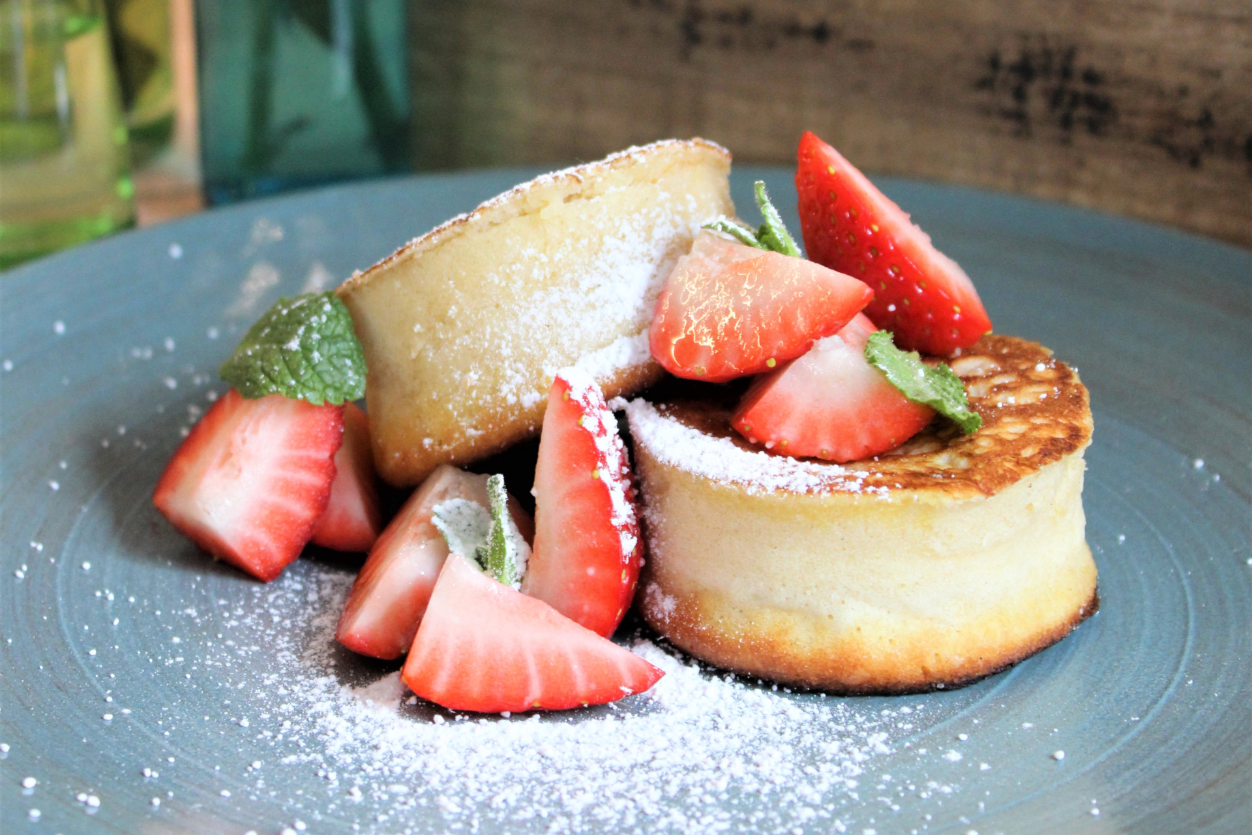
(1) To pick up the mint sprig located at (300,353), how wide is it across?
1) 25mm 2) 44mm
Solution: 1)
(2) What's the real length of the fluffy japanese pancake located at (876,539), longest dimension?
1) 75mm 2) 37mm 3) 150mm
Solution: 1)
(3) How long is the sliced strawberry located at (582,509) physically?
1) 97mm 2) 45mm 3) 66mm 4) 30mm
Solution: 2)
